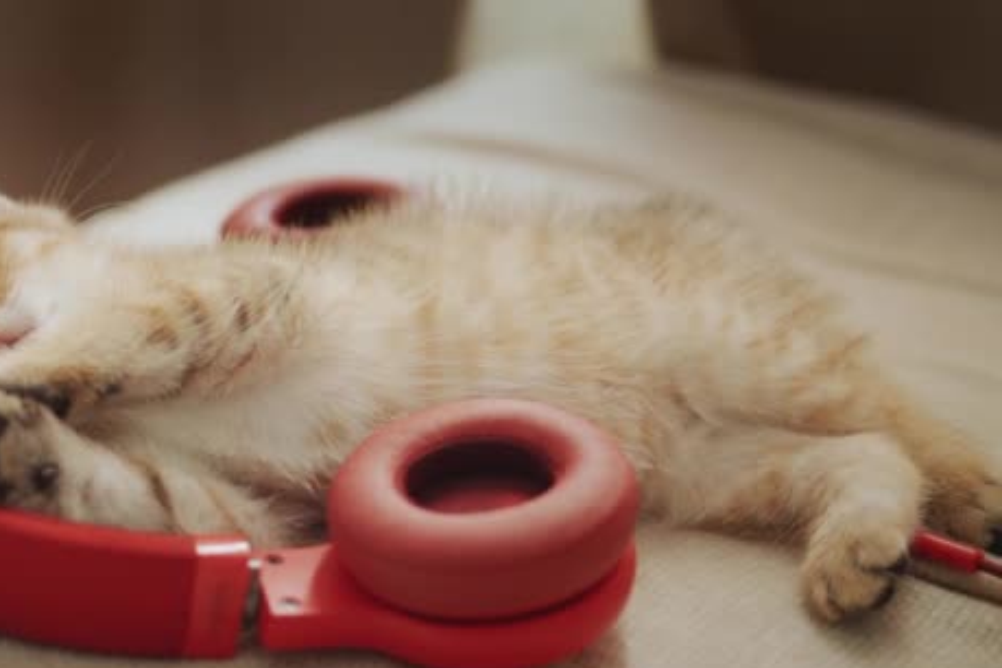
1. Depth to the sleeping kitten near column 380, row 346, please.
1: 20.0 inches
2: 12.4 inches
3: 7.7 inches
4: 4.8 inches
1
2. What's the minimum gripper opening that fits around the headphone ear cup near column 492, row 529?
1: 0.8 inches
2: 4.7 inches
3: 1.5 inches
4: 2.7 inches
4
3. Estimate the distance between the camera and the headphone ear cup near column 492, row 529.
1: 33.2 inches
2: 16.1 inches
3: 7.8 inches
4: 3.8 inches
2
